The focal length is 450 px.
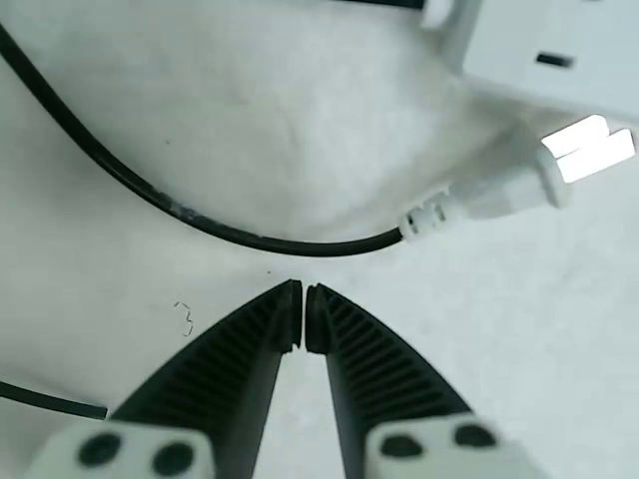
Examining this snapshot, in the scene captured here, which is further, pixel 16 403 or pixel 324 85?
pixel 16 403

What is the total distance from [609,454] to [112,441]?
19.9 centimetres

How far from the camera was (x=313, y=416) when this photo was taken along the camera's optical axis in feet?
0.613

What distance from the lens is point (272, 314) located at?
0.386 ft

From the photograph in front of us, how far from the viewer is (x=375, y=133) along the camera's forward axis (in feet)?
0.399

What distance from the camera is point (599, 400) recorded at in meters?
0.171

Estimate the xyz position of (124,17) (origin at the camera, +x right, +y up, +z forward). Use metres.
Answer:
(-0.050, 0.054, 0.110)

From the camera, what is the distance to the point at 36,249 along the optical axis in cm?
14.6

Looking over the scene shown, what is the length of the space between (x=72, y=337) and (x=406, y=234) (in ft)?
0.422

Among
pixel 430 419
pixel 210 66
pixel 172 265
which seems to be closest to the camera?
pixel 430 419

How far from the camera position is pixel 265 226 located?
0.139 metres

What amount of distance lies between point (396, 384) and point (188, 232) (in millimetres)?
82

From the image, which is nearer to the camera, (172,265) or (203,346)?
(203,346)

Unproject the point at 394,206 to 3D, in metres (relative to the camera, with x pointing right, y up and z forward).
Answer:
(0.019, 0.010, 0.133)

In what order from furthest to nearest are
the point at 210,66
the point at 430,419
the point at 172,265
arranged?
1. the point at 172,265
2. the point at 210,66
3. the point at 430,419

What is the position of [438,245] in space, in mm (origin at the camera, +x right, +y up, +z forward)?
(34, -2, 139)

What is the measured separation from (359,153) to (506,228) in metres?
0.050

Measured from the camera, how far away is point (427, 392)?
9.0 cm

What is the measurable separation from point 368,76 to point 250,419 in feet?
0.282

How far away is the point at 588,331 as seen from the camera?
0.503 feet

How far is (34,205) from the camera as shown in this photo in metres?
0.138

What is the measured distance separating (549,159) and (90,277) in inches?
5.62

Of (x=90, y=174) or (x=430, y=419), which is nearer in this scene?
(x=430, y=419)
